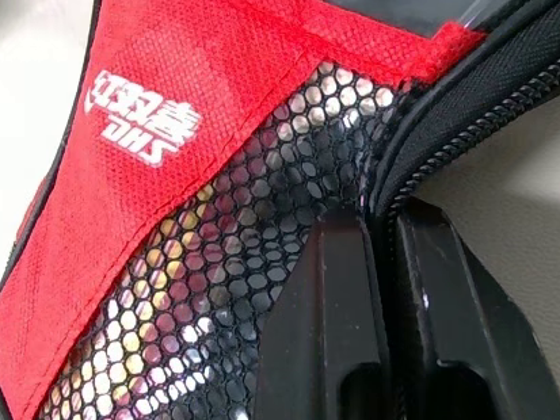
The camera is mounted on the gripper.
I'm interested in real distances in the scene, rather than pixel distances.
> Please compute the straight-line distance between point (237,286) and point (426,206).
39 mm
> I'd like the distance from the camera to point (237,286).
102 mm
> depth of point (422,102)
81 mm
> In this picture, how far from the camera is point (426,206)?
83 mm
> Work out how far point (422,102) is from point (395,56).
12 mm
